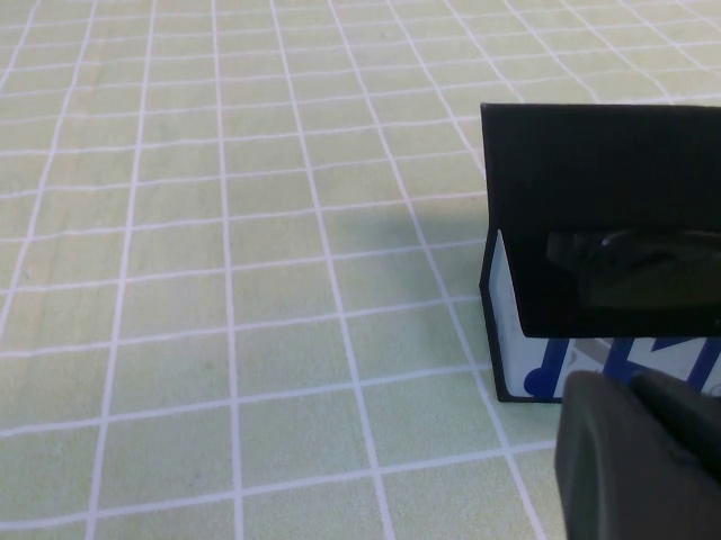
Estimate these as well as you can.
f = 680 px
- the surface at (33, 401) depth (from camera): 29.0 centimeters.
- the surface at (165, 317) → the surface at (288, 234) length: 8.1 centimeters.
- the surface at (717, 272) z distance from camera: 27.6 centimeters.
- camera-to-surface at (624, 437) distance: 8.9 centimeters.
